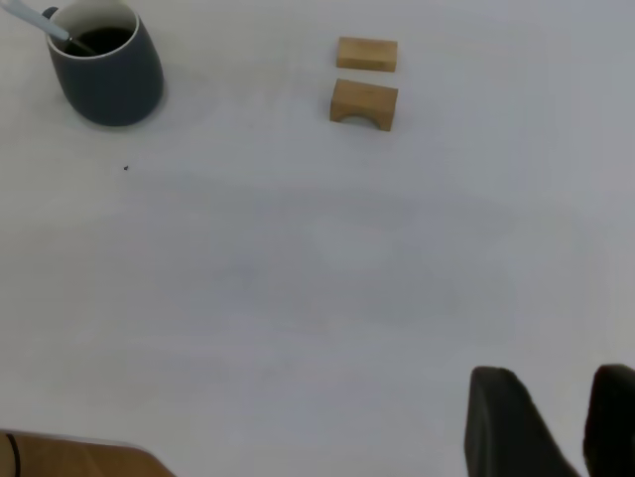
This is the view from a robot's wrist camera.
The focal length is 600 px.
Question: Nearer to camera: the surface at (125,149), or the surface at (531,443)?
Answer: the surface at (531,443)

Question: Give the depth of the surface at (272,408) relative to the camera.
Answer: 45.6cm

Question: Need depth of the surface at (509,89) from the camera.
Answer: 61.4cm

Question: What's the range from the camera to the surface at (348,244)?
Answer: 52.5cm

Question: Where along the depth axis is the surface at (524,51), counting from the camera?
Answer: 63.9cm

Question: Find the depth of the surface at (288,75).
Answer: 61.6cm

